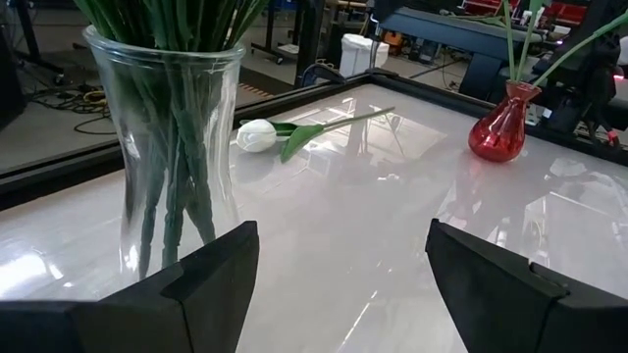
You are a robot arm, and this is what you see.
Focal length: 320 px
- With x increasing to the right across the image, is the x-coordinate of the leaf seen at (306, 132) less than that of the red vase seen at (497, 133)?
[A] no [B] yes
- B
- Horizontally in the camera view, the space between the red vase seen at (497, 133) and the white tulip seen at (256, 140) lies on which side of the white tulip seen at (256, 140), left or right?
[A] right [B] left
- A
